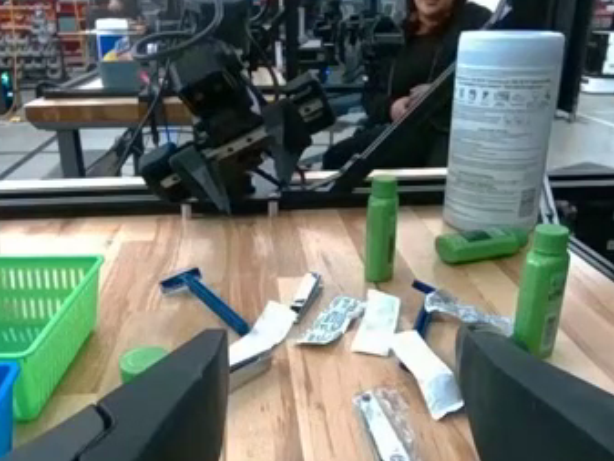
The spot at pixel 232,66 sits 53.2 centimeters from the camera.
The spot at pixel 578,350 lies at a distance from the spot at pixel 164,153 of about 38.6 centimeters.
How much farther the spot at pixel 164,153 is than the spot at pixel 432,410 from the camera: 18.3 centimeters.
